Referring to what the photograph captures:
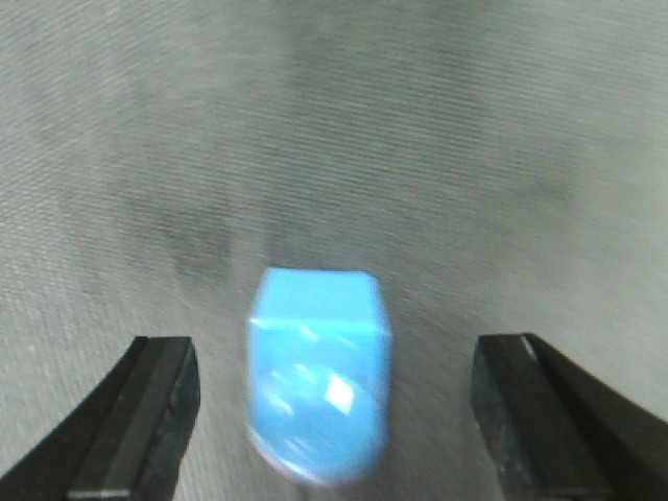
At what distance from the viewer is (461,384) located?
0.539 ft

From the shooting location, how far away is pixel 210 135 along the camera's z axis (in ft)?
0.488

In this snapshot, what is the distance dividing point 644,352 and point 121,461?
152 mm

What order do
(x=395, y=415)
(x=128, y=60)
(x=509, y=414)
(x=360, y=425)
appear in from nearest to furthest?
(x=509, y=414) → (x=360, y=425) → (x=128, y=60) → (x=395, y=415)

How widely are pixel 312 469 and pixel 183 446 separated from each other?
1.19 inches

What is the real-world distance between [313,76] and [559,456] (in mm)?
109

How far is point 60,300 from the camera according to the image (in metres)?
0.164

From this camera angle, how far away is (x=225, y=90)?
146mm

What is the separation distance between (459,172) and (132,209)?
0.320ft

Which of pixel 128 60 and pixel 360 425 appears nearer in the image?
pixel 360 425

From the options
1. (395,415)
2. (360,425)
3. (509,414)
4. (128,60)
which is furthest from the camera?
(395,415)

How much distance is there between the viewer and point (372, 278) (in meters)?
0.154

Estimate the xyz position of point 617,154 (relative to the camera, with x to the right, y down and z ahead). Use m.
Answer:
(0.080, -0.022, 0.147)

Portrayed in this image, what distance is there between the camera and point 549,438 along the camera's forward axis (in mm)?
78

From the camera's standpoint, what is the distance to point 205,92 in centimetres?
14.6

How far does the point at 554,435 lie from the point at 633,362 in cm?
10.1

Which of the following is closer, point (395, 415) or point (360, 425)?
point (360, 425)

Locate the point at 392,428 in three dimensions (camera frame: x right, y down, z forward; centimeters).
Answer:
(1.9, 6.3, 16.8)

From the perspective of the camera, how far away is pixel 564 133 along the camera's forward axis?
145mm

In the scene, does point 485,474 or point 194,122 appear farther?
point 485,474

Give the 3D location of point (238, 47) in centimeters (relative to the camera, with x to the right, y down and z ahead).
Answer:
(-2.6, -5.1, 14.3)

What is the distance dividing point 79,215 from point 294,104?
74 millimetres

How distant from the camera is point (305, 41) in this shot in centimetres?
14.1
